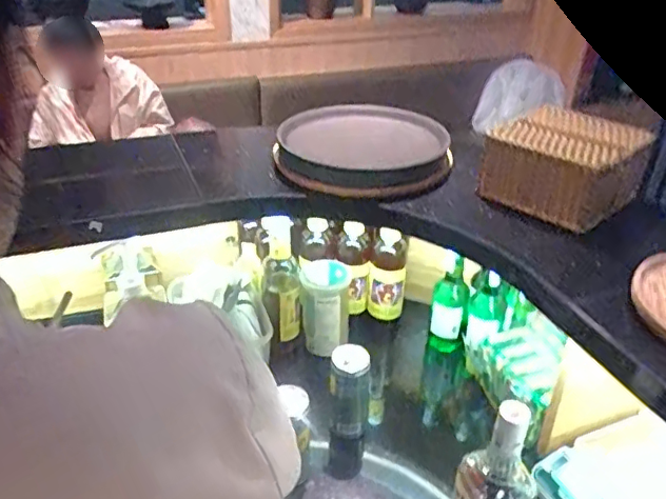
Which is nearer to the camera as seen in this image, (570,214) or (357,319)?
(570,214)

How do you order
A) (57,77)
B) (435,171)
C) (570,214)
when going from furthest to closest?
(57,77), (435,171), (570,214)

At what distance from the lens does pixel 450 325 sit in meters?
1.07

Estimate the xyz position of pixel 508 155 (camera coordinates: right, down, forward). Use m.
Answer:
(0.243, -0.131, 0.845)

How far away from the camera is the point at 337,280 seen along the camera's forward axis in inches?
40.11

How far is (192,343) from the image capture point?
0.34 meters

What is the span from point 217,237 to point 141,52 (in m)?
1.43

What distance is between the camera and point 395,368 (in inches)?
47.95

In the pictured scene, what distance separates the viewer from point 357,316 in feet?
3.79

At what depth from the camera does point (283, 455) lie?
41.1cm

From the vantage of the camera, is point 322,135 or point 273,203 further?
point 322,135

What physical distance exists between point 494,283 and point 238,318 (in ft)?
1.42

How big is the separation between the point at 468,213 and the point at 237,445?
2.065 feet

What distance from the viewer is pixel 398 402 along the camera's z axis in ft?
4.07

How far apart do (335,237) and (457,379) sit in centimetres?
35.6

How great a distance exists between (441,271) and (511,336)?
0.17 meters

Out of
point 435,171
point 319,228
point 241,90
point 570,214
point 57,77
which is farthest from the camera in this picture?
point 241,90

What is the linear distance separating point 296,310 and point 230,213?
0.25 m

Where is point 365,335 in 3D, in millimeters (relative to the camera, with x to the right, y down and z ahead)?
(62, 168, 1180)

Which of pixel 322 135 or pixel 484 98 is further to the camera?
pixel 484 98

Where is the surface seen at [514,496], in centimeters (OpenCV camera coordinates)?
(20.2, 27.5, 68.0)

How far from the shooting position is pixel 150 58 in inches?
88.74

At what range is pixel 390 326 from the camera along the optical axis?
3.870ft
